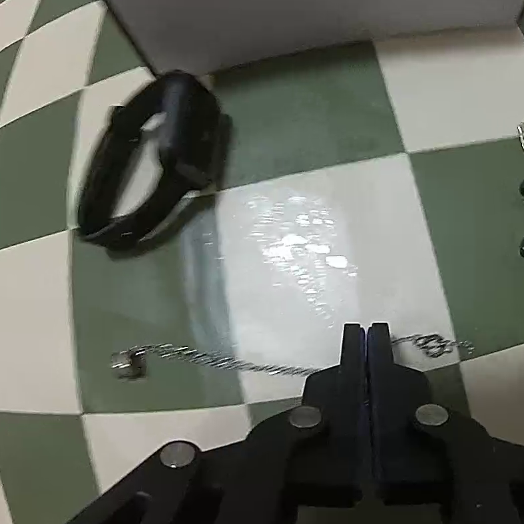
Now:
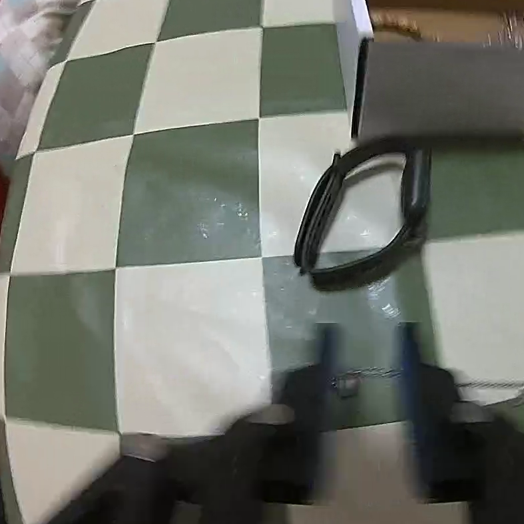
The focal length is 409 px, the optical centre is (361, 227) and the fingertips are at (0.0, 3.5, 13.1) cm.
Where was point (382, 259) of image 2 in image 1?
[156, 217]
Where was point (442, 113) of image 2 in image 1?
[239, 32]
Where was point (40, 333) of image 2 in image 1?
out of view
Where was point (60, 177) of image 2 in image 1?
out of view
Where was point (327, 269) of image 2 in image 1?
[99, 234]
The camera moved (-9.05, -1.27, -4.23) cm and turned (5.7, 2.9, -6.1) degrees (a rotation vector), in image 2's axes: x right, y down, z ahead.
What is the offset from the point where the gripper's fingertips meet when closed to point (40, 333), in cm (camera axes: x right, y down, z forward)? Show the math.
Same point in image 1: out of view, so can't triangulate
Depth ≈ 15.5 cm
Right of the camera ≈ -16.3 cm
Down from the camera ≈ 5.4 cm
Offset = (right, down, depth) − fingertips = (-16.3, 5.4, 15.5) − (0.0, 3.5, 13.1) = (-16.3, 1.9, 2.4) cm
Would closing now pinch that exact spot? no
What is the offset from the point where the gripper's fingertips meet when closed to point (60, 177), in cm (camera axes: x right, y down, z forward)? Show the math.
Same point in image 1: out of view, so can't triangulate
Depth ≈ 18.8 cm
Right of the camera ≈ -17.3 cm
Down from the camera ≈ -2.9 cm
Offset = (right, down, depth) − fingertips = (-17.3, -2.9, 18.8) − (0.0, 3.5, 13.1) = (-17.3, -6.4, 5.7) cm
Would closing now pinch that exact spot? no
